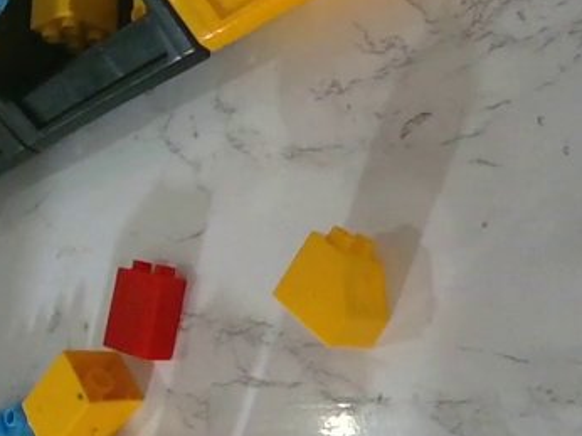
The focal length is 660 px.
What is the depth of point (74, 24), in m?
0.342
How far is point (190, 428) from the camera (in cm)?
29.5
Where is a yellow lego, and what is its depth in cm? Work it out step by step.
Position in the image: (86, 398)
Endpoints: (46, 373), (113, 434)
Size in the image = √((113 - 46)² + (434 - 373)²) = 91 px
Real size ≈ 4.2 cm
Depth = focal length × real size / size in the image = 660 × 4.2 / 91 = 30.5 cm
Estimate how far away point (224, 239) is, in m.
0.300
